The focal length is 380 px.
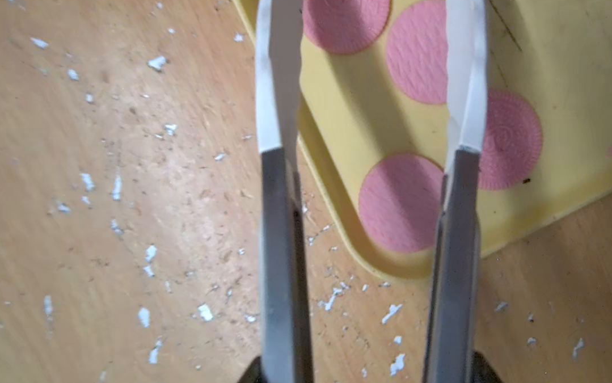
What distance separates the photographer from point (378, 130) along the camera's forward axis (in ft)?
0.562

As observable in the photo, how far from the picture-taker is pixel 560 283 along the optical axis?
173 millimetres

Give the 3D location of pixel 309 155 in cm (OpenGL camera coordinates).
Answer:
(0.3, 1.6, -17.1)

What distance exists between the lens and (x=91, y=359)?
0.672 feet

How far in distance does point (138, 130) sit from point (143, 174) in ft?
0.063

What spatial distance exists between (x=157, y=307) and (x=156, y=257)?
2.3cm

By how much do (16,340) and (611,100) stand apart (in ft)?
0.981

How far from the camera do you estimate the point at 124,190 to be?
0.191m

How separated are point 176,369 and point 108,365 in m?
0.033

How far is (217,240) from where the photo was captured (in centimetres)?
18.9

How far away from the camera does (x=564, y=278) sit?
0.567 ft

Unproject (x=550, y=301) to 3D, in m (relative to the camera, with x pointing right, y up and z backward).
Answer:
(0.119, -0.049, -0.175)

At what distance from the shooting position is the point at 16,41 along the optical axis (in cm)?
18.6

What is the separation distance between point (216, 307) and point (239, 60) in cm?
10.9

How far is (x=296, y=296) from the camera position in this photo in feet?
0.287

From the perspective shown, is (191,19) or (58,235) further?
(58,235)

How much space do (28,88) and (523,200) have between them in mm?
232

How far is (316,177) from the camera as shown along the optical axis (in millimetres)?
171

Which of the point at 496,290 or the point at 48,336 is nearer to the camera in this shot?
the point at 496,290

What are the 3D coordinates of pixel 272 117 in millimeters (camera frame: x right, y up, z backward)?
(-8, 18, -101)

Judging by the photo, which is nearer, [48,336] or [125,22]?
[125,22]
